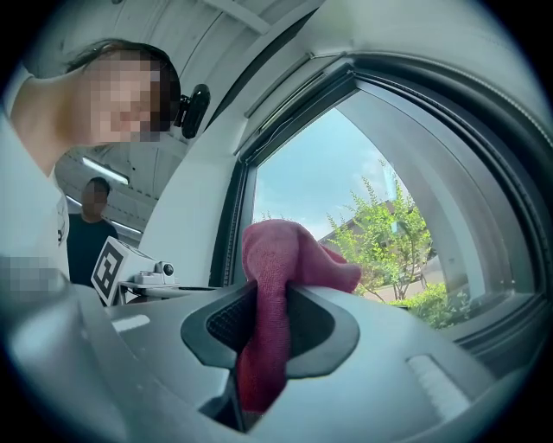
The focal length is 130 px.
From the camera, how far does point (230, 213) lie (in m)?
0.520

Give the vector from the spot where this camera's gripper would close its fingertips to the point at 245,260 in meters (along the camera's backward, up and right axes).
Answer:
(-0.007, 0.016, -0.020)

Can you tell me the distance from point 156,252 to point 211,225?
0.688 feet

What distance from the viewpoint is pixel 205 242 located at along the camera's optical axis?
0.422m

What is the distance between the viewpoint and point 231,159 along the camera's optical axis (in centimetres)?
67.3

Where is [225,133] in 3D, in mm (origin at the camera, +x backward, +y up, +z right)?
(-715, 547, -326)

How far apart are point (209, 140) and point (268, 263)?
2.538ft

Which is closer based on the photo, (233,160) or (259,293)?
(259,293)

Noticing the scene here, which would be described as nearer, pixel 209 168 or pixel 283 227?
pixel 283 227

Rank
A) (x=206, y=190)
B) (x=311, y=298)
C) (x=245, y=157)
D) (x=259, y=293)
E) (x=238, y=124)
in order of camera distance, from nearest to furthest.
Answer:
(x=311, y=298), (x=259, y=293), (x=206, y=190), (x=245, y=157), (x=238, y=124)

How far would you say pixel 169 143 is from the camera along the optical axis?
134.2cm

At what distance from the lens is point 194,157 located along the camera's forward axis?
1.656 feet

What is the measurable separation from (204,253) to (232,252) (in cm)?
9.6

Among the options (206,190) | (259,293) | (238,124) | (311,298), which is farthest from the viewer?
(238,124)

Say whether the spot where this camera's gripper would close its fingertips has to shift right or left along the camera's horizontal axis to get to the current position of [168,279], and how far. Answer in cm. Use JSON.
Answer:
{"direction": "left", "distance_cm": 13.4}

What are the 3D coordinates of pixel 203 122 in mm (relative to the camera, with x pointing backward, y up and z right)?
(-1118, 1053, -790)

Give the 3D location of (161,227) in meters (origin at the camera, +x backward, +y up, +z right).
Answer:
(-0.327, -0.024, -0.356)

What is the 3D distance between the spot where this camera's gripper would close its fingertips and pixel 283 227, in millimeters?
49

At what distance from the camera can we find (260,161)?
0.698 meters

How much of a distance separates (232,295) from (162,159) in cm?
256.9

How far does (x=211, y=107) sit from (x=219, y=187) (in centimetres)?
113.9

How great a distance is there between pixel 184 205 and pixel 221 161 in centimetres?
33.0

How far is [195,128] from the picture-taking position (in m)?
0.140

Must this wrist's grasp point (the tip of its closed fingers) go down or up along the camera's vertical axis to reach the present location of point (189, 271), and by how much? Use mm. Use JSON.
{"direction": "down", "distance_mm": 109}

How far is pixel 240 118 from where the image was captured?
92.5 cm

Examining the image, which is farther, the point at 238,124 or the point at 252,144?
the point at 238,124

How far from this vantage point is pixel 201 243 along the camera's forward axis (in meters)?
0.412
